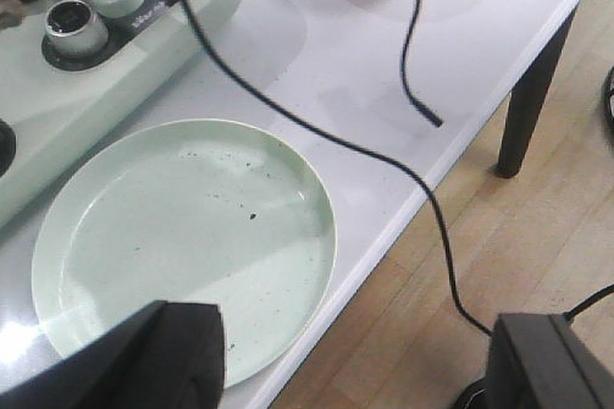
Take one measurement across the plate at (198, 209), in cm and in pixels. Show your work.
Real size ≈ 18.3 cm
Edge pixels: (45, 219), (331, 273)
Size in the image = √((331 − 45)² + (273 − 219)²) = 291 px
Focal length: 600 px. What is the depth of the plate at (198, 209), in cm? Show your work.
Distance = focal length × real size ÷ size in the image = 600 × 18.3 ÷ 291 = 37.7 cm
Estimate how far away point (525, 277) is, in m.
1.185
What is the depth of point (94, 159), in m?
0.392
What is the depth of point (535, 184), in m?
1.275
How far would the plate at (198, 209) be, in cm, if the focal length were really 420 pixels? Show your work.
Distance = focal length × real size ÷ size in the image = 420 × 18.3 ÷ 291 = 26.4 cm
